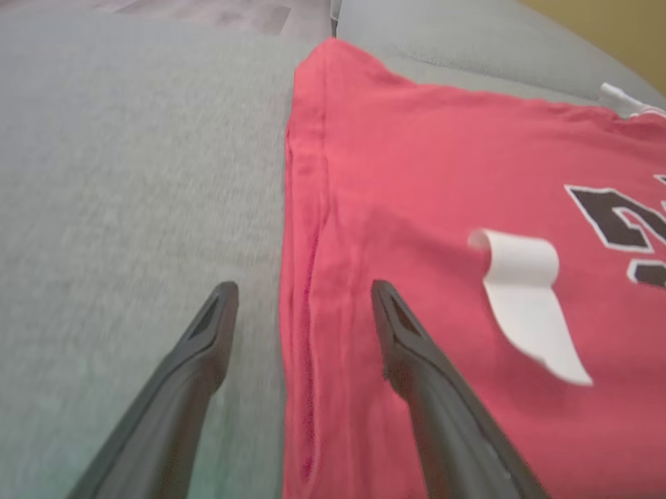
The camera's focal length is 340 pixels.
Which lies at a shorter distance from the camera: point (272, 106) or point (316, 198)?
=> Point (316, 198).
Estimate the distance from the camera to point (155, 269). (in mm)
=> Approximately 110mm.
How far is point (397, 180) from where the picture was taken, in mm?
=> Approximately 166mm.
I'd like the distance from the camera to point (662, 342). (in mm)
=> Approximately 128mm.
Which one's nearer, point (649, 232) or point (184, 235)?
=> Point (184, 235).
Estimate the real-world distance between point (272, 106) and point (316, 198). (in mm)
=> Approximately 86mm.
